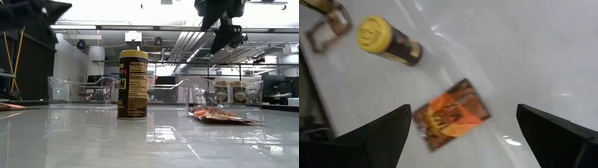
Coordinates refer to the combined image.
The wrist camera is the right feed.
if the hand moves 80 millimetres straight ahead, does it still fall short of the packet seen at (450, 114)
Yep
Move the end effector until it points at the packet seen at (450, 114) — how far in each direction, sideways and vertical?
Left: 12 millimetres / down: 82 millimetres
